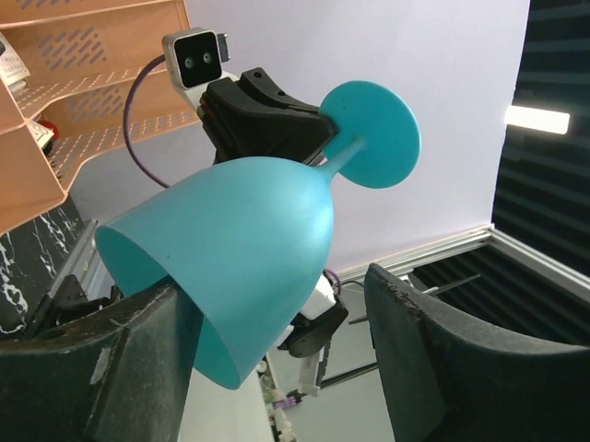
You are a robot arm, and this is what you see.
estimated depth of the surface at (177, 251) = 0.113m
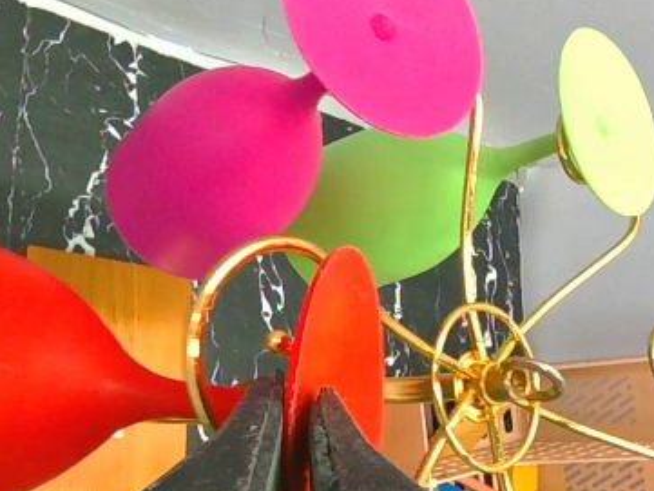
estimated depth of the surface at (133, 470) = 0.455m
